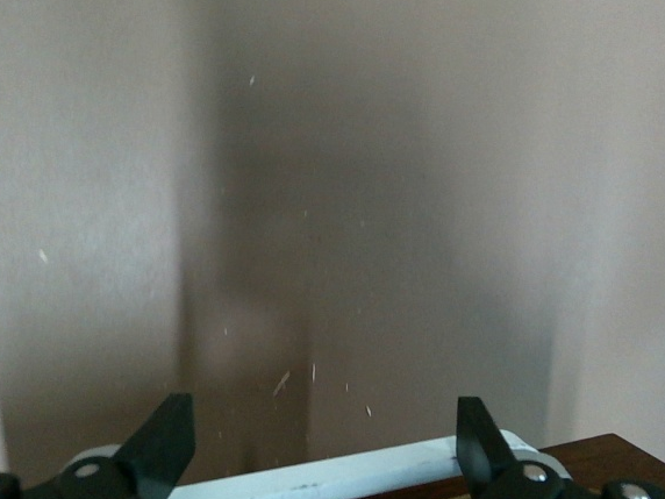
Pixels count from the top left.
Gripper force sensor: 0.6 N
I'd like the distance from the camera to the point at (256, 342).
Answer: roughly 27.6 centimetres
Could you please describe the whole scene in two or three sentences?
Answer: A smooth, shiny grey-brown surface with soft reflections and small pale flecks fills most of the view. Two black gripper fingers reach in from the bottom edge, with a white bar running across between them. A piece of dark brown, wood-like material is visible in the lower right corner.
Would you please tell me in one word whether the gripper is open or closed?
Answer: Open
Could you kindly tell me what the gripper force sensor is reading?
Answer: The gripper force sensor reads 0.6 N.
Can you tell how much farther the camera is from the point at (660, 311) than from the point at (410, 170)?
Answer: roughly 7.6 centimetres
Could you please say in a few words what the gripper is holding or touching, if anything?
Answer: Nothing clearly held
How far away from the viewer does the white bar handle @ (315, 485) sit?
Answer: roughly 13.6 centimetres
